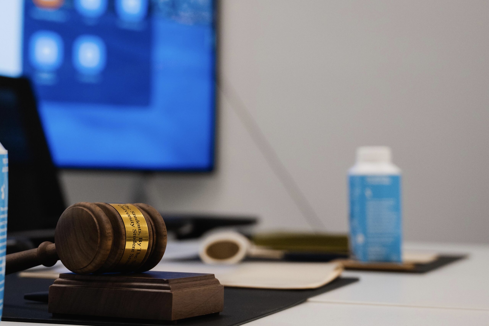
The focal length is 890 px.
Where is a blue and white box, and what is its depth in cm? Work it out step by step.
Location: (375, 206)
Edge pixels: (373, 147), (377, 260)
Apparent span = √((377 - 373)² + (260 - 147)²) = 113 px
True span ≈ 13.7 cm
Depth = focal length · true span / apparent span = 890 · 13.7 / 113 = 107.9 cm
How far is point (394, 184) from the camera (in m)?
1.061
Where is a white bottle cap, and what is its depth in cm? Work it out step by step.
Location: (373, 154)
Edge pixels: (356, 154), (390, 154)
Apparent span = 390 - 356 = 34 px
True span ≈ 4.1 cm
Depth = focal length · true span / apparent span = 890 · 4.1 / 34 = 107.3 cm
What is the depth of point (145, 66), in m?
1.779
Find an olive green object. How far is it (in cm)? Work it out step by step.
Location: (303, 242)
Edge pixels: (251, 239), (347, 244)
Apparent span = √((347 - 251)² + (244 - 239)²) = 96 px
True span ≈ 13.1 cm
Depth = focal length · true span / apparent span = 890 · 13.1 / 96 = 121.4 cm
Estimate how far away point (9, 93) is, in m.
1.226
